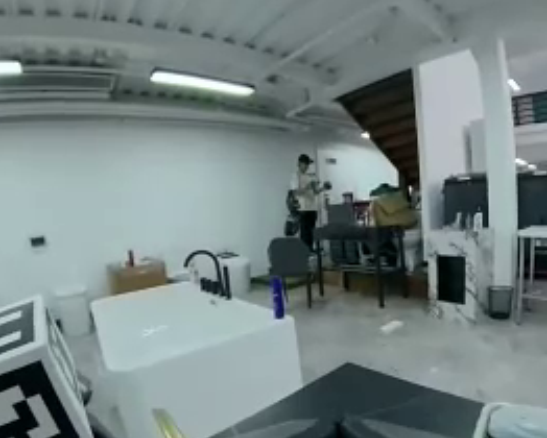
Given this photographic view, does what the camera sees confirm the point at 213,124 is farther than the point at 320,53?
Yes

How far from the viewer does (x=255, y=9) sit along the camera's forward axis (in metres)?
2.811

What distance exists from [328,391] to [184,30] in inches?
141.74

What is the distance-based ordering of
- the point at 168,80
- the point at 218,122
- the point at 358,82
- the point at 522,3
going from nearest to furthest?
the point at 522,3
the point at 168,80
the point at 358,82
the point at 218,122

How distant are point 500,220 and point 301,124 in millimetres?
3733

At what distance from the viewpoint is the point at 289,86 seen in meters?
4.400

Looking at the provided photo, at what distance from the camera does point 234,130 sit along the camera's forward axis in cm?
528.1

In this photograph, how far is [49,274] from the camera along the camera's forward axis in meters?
3.853

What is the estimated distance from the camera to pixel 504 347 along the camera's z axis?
5.909ft

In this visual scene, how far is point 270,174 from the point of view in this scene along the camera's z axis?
556.3cm

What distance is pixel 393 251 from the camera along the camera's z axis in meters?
3.661

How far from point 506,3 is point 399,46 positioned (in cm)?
123.4

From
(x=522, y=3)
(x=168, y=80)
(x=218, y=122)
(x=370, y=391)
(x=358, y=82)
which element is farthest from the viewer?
(x=218, y=122)

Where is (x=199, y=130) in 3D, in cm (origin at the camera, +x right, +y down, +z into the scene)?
(-117.0, -138.6, 499.7)

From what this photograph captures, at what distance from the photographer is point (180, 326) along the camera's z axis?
143.7 cm

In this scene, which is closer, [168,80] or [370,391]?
[370,391]

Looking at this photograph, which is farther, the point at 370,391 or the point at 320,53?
the point at 320,53

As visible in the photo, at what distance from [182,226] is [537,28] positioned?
4.960m

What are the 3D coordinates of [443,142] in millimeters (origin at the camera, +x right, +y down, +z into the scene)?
(2071, -1006, 3556)

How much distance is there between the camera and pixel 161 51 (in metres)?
3.086

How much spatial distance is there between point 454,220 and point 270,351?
2739 millimetres

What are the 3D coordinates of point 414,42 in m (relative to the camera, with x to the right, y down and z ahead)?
(1.464, -2.004, 3.092)

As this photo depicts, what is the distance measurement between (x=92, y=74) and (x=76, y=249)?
7.187 feet
